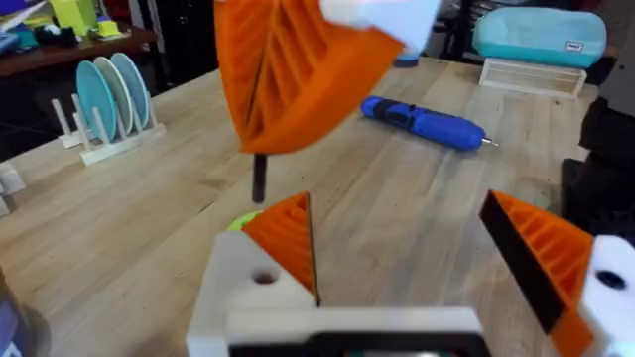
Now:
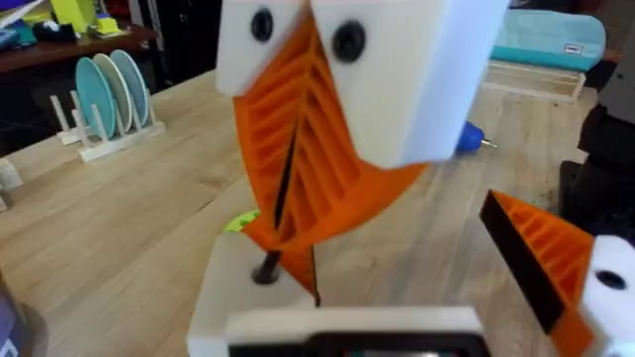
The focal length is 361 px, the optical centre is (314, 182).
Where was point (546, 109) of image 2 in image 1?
[547, 107]
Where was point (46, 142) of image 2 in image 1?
[47, 145]
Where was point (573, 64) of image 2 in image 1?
[574, 62]
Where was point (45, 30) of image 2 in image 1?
[46, 33]
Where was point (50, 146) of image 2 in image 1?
[51, 149]
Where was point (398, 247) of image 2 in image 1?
[399, 247]
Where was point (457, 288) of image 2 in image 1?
[459, 287]
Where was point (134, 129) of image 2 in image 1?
[135, 131]
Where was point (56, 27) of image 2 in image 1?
[57, 30]
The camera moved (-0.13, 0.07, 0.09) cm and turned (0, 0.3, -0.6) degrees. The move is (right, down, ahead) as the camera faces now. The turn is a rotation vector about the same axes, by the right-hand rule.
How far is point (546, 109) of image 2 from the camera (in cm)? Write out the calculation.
Match in image 1: (547, 107)
Lens distortion: small
Corrected for the turn = (547, 107) rotated by (0, -0.3, 0.6) degrees = (545, 110)
Shift in x = 545 − 546 = -1 px, too small to triangulate
Depth ≈ 69.1 cm
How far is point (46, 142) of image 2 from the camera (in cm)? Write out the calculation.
Match in image 1: (47, 145)
Lens distortion: small
Corrected for the turn = (47, 145) rotated by (0, -0.3, 0.6) degrees = (44, 142)
Shift in x = 44 − 46 = -2 px, too small to triangulate
Depth ≈ 54.6 cm
